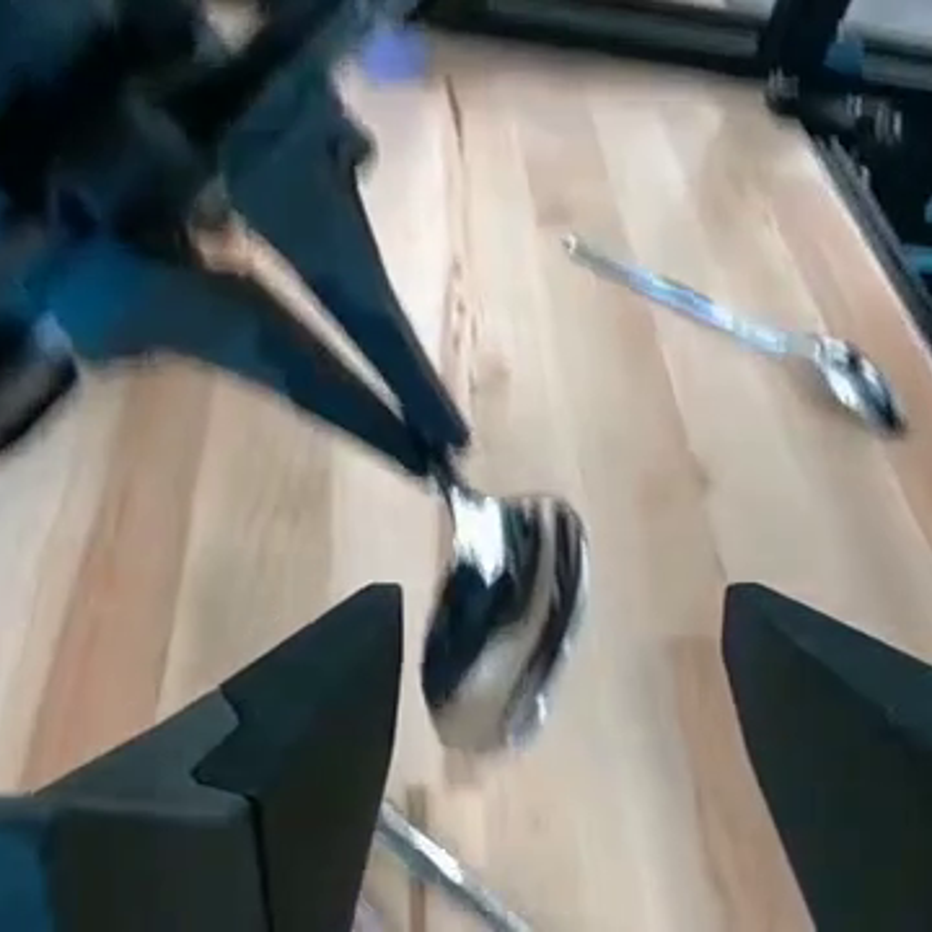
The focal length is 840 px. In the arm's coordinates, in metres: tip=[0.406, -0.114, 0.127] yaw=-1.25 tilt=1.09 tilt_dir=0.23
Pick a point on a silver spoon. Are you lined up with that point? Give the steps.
Silver spoon: pixel (858, 387)
Where the gripper would land if lowered straight down: (441, 901)
Gap right in the picture ~ 0.166 m
Gap up in the picture ~ 0.205 m
Picture right, in the arm's axes = (cos(yaw), sin(yaw)) = (cos(-1.25), sin(-1.25)) = (0.315, -0.949)
Picture up, in the arm's axes = (-sin(yaw), cos(yaw)) = (0.949, 0.315)
Move = gap right * picture right + gap up * picture up = 0.166 * (0.315, -0.949) + 0.205 * (0.949, 0.315) = (0.247, -0.093) m
Goal = tip + move = (0.406, -0.114) + (0.247, -0.093) = (0.653, -0.207) m
Length of the move = sqrt(0.247**2 + (-0.093)**2) = 0.264 m
Lined up (within 0.02 m)? 0.264 >= 0.02, so no
